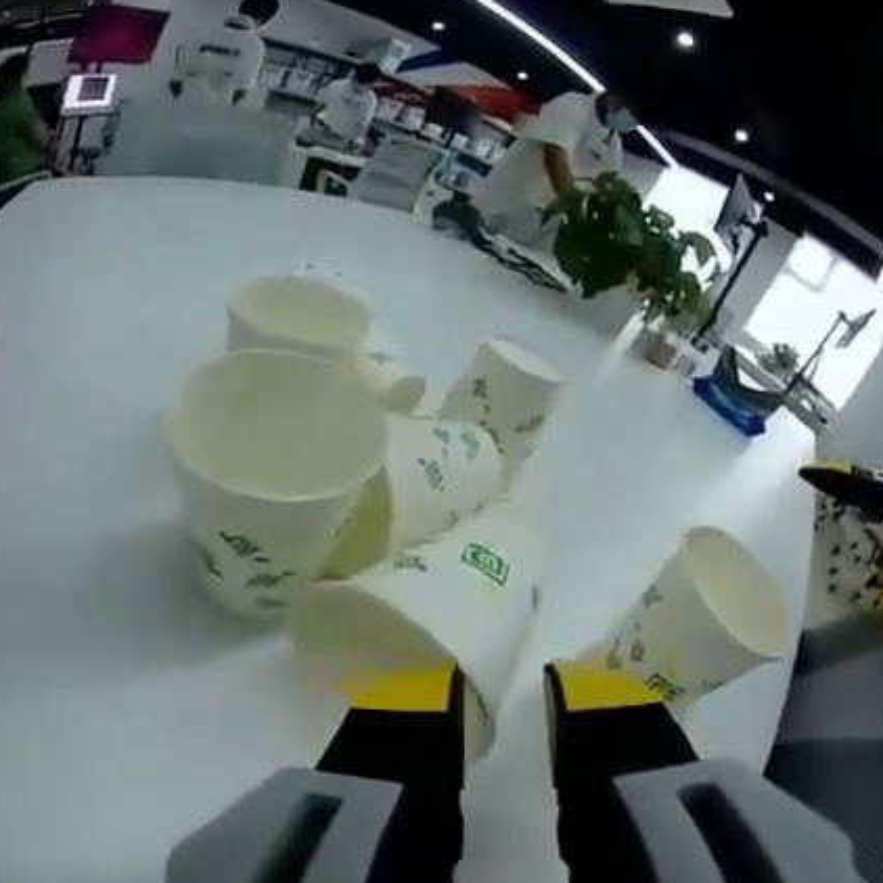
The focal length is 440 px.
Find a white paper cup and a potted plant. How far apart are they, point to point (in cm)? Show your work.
White paper cup: at (503, 394), depth ≈ 24.0 cm
Potted plant: at (620, 243), depth ≈ 72.6 cm
Difference across the image ≈ 41.8 cm
Depth difference = 72.6 − 24.0 = 48.6 cm
Distance = √(difference across the image² + depth difference²) = √(41.8² + 48.6²) = 64.1 cm
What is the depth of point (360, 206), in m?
0.929
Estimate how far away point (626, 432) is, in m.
0.478
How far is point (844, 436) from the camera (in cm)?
391.1
